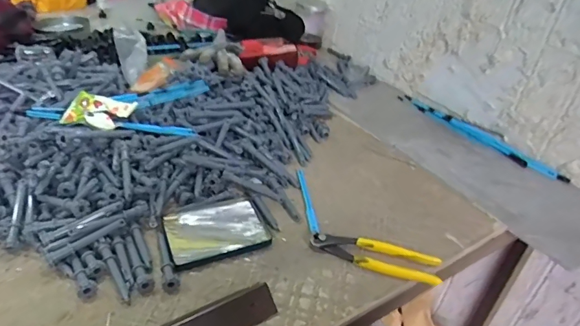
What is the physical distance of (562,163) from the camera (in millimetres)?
690

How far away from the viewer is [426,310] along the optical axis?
913 millimetres

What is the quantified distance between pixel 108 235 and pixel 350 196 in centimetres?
34.9

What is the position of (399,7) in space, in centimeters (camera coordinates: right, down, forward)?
(23.8, -33.8, 89.9)

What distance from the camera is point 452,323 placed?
3.269 feet

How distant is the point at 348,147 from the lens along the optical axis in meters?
0.734

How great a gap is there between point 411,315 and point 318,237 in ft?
1.654

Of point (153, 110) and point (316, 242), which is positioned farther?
point (153, 110)

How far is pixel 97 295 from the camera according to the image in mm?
461

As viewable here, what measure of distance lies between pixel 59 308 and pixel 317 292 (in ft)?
0.927

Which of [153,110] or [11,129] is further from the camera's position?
[153,110]

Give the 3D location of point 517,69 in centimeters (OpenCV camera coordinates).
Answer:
(38.2, -15.7, 69.6)

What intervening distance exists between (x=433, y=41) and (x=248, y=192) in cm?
51.0

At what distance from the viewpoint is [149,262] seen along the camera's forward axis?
1.617 ft

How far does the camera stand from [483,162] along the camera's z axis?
2.357 ft

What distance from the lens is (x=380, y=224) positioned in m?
0.592

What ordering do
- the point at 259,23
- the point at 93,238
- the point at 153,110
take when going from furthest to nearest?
the point at 259,23
the point at 153,110
the point at 93,238

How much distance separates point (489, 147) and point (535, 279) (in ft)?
0.881

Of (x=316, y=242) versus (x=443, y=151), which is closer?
(x=316, y=242)

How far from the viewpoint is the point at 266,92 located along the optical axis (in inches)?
30.97

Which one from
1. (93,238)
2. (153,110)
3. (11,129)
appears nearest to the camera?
(93,238)

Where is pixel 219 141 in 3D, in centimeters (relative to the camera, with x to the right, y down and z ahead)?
(-11.5, -3.5, 68.0)

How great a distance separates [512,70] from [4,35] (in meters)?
0.985
